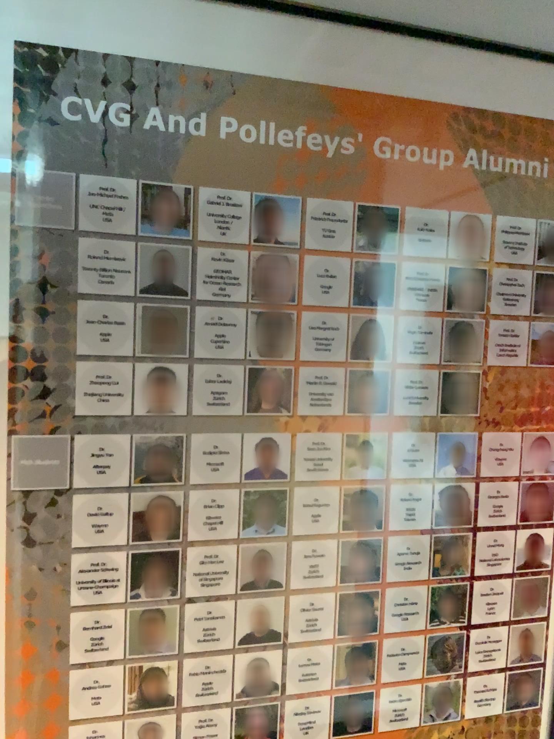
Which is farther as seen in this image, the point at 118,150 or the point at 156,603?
the point at 156,603

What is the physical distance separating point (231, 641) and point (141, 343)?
446mm

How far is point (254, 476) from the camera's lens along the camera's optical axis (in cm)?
88

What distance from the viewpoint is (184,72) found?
0.82 meters

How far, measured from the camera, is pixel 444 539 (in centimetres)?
97

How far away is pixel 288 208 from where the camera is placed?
87 cm

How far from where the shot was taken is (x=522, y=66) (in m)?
0.95

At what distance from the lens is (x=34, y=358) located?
80cm

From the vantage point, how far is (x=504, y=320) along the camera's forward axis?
3.19 ft

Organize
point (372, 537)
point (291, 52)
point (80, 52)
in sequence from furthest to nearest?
1. point (372, 537)
2. point (291, 52)
3. point (80, 52)

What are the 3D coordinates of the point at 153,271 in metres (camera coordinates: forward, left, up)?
(0.83, 0.16, 0.12)

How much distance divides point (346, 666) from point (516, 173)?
80 cm

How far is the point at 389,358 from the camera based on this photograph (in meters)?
0.92

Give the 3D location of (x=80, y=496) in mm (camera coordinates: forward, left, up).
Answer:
(819, 258, -179)

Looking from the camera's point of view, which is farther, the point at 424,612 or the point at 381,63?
the point at 424,612

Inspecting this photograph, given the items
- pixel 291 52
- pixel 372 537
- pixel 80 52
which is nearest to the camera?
pixel 80 52

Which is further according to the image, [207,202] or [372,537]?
[372,537]

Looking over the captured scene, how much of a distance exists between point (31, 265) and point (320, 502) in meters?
0.51

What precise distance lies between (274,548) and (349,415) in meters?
0.22

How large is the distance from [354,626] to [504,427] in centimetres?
39

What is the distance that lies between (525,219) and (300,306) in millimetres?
395

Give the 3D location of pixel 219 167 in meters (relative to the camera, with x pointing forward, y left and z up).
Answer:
(0.84, 0.08, 0.26)

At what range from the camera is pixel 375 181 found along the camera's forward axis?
2.95ft
